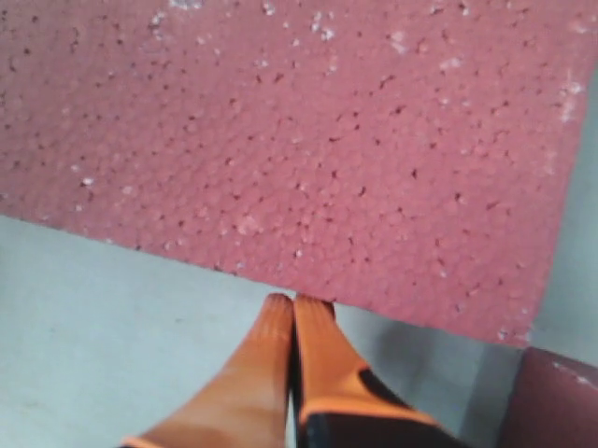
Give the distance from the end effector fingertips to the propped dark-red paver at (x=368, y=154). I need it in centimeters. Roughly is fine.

5 centimeters

